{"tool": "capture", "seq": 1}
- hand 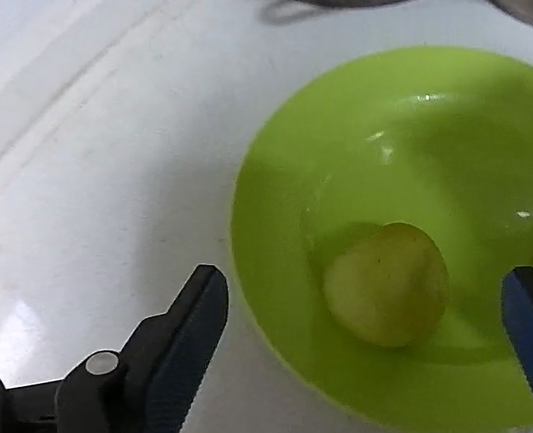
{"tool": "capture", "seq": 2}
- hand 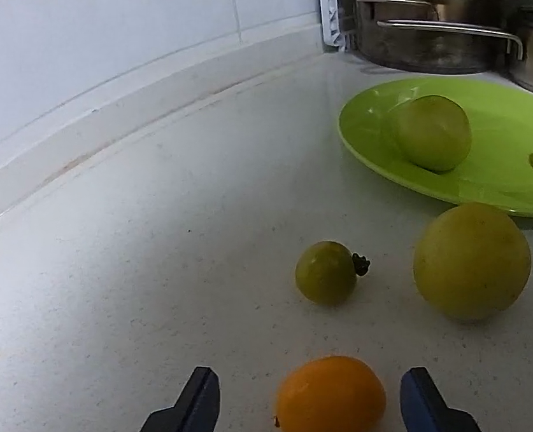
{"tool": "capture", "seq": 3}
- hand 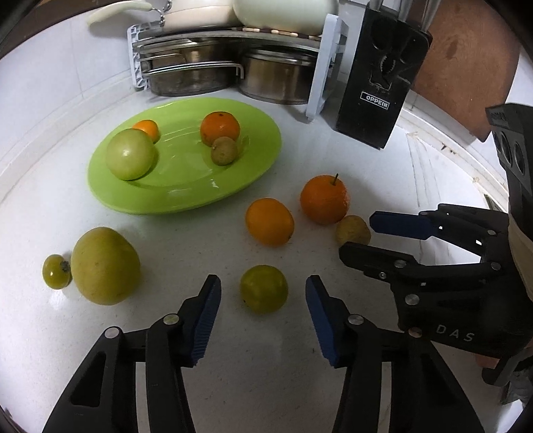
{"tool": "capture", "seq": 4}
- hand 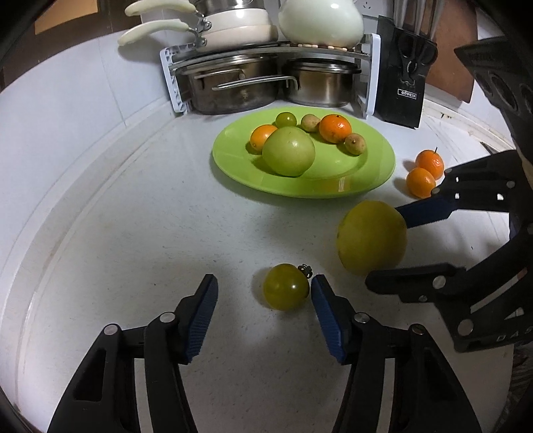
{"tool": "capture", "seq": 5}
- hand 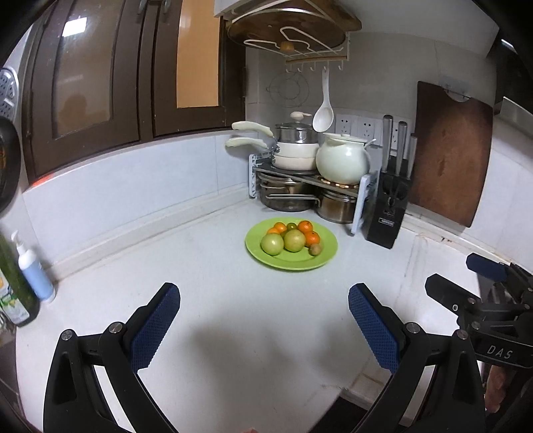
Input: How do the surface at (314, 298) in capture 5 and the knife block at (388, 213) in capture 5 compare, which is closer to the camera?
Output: The surface at (314, 298) in capture 5.
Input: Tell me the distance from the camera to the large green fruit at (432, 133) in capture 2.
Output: 21.8 centimetres.
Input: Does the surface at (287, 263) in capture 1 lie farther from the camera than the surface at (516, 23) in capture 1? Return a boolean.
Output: False
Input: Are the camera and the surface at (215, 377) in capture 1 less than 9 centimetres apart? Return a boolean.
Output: False
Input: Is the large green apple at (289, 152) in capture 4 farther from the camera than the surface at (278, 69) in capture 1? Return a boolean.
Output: False
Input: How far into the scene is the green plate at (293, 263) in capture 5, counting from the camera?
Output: 42.7 centimetres.
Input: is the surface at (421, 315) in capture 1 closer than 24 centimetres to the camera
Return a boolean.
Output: True
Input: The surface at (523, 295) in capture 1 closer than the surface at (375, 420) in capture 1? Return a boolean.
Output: True
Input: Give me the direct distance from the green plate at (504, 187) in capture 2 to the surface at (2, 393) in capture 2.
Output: 33.0 centimetres.
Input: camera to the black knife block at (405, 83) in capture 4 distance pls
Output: 24.0 centimetres.
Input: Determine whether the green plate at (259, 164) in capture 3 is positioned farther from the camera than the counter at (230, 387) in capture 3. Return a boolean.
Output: True
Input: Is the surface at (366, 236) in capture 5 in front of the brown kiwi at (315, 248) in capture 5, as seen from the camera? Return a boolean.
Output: False
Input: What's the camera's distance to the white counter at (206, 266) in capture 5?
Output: 43.2 centimetres.
